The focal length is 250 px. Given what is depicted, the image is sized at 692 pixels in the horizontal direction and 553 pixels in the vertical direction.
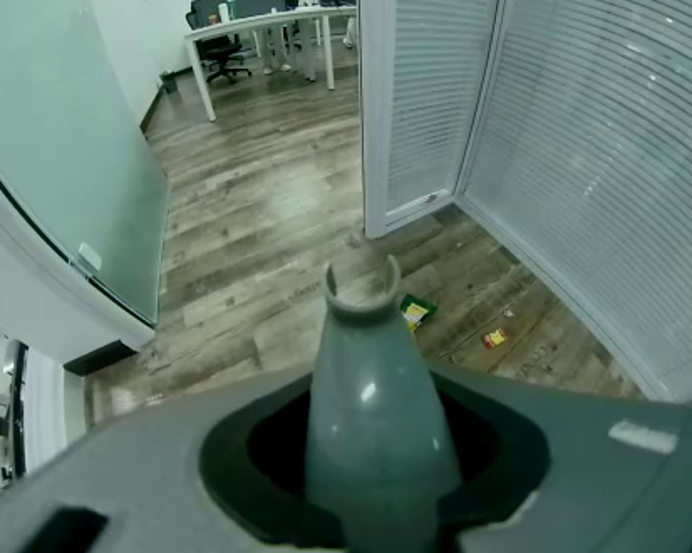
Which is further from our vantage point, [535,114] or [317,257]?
[317,257]

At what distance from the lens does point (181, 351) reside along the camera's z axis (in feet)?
2.676

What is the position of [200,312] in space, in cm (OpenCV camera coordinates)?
(-54.9, 14.7, 89.7)

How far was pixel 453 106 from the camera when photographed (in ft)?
2.357

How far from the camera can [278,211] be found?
1.168m

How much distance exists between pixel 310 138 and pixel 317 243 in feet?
3.212

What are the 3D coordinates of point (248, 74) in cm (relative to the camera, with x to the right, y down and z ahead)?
(-150.0, -293.7, 292.5)

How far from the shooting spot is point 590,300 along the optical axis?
0.718m

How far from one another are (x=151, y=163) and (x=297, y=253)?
3.407 ft

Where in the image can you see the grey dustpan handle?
[369,401]

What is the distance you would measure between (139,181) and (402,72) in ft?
4.075

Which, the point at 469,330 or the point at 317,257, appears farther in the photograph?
the point at 317,257

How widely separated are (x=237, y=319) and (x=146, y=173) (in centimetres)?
95.0

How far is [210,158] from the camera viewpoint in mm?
1530

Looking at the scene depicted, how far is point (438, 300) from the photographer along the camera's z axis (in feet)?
2.839

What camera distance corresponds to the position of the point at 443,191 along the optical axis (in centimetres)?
107.7

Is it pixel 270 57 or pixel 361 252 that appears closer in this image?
pixel 361 252

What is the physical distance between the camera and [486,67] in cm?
61.3
